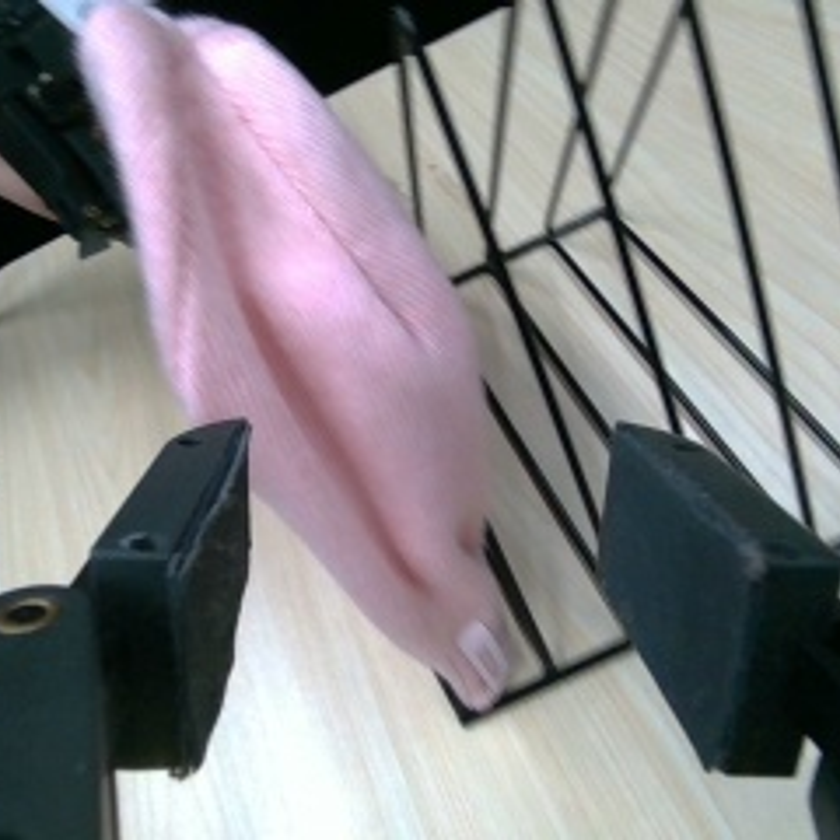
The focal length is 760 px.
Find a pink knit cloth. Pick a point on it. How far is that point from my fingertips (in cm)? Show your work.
Where the fingertips would meet: pixel (412, 464), depth ≈ 11.2 cm
Pink knit cloth: pixel (309, 320), depth ≈ 16.3 cm
Forward = object depth − fingertip depth = 16.3 − 11.2 = 5.1 cm
Right of the fingertips ≈ -1.8 cm
Down from the fingertips ≈ -2.8 cm
Straight-line distance = √(forward² + right² + down²) = √(5.1² + (-1.8)² + (-2.8)²) = 6.1 cm
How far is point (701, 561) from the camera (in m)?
0.078
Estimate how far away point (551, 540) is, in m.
0.280
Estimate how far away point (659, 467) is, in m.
0.087
